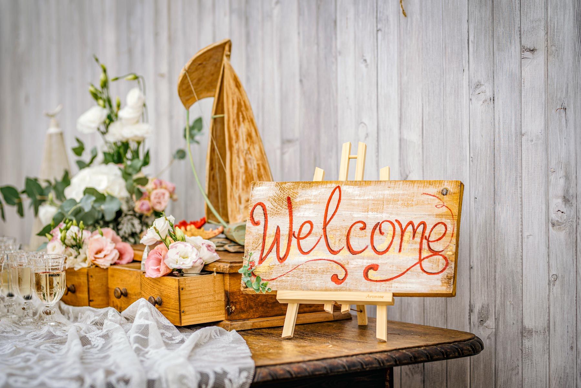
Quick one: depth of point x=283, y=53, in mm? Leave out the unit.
1967
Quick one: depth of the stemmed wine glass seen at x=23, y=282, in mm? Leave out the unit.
1538
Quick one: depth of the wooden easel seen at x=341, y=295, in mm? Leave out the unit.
1382
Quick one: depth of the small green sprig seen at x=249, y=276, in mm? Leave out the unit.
1419
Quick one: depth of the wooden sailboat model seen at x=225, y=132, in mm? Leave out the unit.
1786
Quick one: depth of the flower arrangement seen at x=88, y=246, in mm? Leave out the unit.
1708
